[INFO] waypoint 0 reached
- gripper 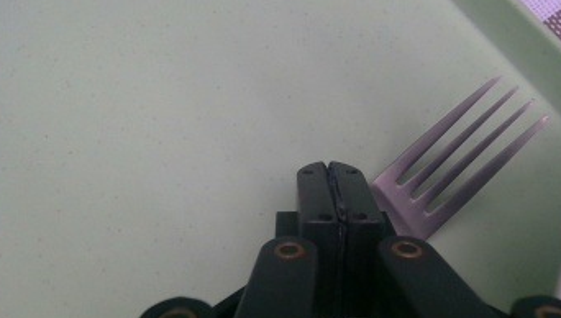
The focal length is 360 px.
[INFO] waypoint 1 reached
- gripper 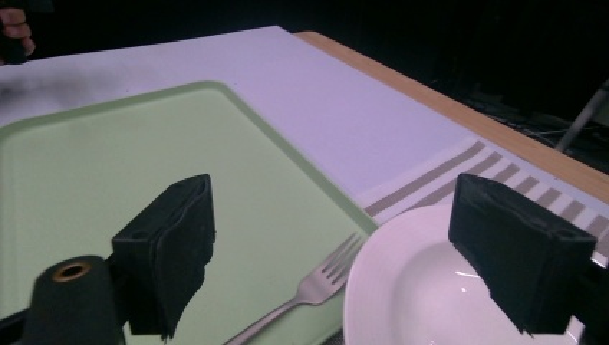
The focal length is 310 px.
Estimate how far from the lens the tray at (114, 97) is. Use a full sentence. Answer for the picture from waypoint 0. The camera sees the tray at (114, 97) at a depth of 133 mm.
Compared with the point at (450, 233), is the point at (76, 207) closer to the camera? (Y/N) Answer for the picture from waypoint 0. N
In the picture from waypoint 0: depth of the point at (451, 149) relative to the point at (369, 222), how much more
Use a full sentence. Seen from the camera, the point at (451, 149) lies further off than the point at (369, 222) by about 41 mm.
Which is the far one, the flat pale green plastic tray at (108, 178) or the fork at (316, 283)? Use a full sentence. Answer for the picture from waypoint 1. Of the flat pale green plastic tray at (108, 178) and the fork at (316, 283), the camera is farther from the flat pale green plastic tray.
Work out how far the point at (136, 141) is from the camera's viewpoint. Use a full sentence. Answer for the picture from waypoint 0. Relative to the camera, the point at (136, 141) sits at a depth of 127 mm.
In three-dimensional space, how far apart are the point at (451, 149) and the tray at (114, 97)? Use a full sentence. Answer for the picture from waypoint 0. The point at (451, 149) and the tray at (114, 97) are 120 mm apart.
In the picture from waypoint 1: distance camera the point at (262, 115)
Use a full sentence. The point at (262, 115) is at a depth of 386 mm.
